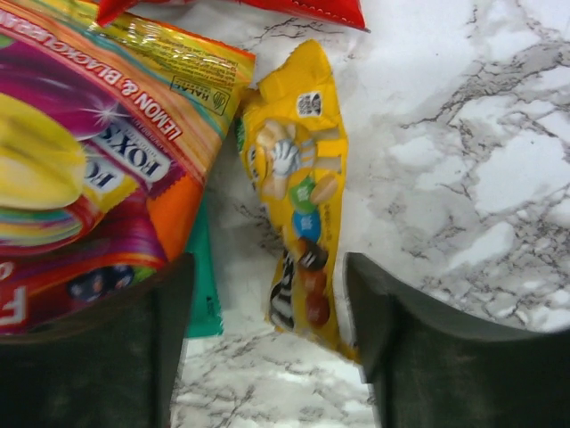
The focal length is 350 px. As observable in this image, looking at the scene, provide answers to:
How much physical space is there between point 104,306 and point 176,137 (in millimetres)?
64

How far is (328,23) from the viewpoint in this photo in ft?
0.52

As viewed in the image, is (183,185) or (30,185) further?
(183,185)

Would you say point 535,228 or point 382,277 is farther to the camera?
point 535,228

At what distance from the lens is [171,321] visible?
11.3 cm

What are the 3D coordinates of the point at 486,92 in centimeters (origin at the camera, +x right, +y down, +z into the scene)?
(9.9, -6.1, 17.2)

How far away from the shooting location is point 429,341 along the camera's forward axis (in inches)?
2.59

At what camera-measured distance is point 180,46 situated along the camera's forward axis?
0.408 feet

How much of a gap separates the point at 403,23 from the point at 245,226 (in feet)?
0.40

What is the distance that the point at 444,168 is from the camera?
17.9 cm

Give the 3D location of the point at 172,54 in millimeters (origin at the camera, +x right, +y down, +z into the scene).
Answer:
(-41, -57, 124)

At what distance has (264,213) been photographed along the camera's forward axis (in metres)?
0.17

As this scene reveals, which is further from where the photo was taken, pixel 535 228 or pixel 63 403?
pixel 535 228

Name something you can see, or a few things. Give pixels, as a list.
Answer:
- yellow packet [298,205]

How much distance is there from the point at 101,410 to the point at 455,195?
17.6cm

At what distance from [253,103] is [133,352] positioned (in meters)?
0.10

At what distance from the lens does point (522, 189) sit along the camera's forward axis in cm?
18.6

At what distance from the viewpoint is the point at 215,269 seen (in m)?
0.18
